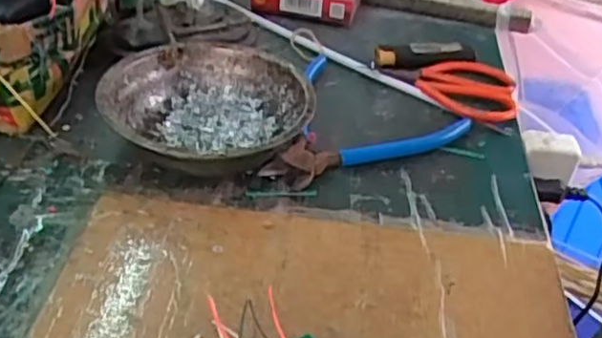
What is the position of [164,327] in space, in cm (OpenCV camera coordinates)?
(-6.4, 7.4, 32.9)

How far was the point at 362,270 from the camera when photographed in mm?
369

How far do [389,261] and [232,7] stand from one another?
0.29m

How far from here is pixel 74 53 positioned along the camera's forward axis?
461 millimetres

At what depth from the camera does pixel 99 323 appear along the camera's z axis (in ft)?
1.08

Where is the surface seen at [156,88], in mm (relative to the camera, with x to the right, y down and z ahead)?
(-95, -53, 462)

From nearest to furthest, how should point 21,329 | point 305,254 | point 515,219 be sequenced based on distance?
point 21,329
point 305,254
point 515,219

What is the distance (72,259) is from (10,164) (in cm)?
9.2

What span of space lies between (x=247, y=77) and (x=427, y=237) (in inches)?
6.71

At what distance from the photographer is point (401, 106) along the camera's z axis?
0.51 meters

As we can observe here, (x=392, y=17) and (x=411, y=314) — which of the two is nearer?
(x=411, y=314)

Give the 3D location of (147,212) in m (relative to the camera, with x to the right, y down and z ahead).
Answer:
(-0.085, 0.024, 0.390)

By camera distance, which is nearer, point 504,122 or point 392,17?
point 504,122

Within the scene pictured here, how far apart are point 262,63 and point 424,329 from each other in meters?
0.22

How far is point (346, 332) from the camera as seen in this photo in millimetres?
335

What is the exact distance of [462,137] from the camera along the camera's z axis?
0.47m

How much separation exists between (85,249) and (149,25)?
22.0cm

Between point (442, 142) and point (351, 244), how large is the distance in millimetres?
120

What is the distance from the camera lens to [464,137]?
1.553 feet

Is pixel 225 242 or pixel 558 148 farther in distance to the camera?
pixel 558 148

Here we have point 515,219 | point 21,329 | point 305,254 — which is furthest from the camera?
point 515,219

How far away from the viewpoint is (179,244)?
37.5 cm

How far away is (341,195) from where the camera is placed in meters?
0.42
